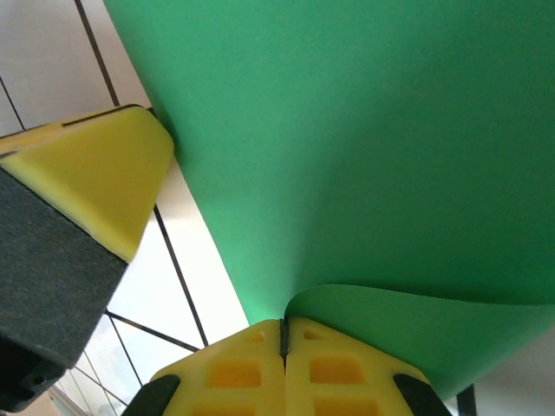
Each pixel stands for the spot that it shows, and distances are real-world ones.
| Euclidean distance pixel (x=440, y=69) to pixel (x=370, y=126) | 0.6 inches |
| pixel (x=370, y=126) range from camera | 2.6 inches |
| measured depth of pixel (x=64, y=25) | 4.6 inches |
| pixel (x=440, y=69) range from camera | 2.1 inches |
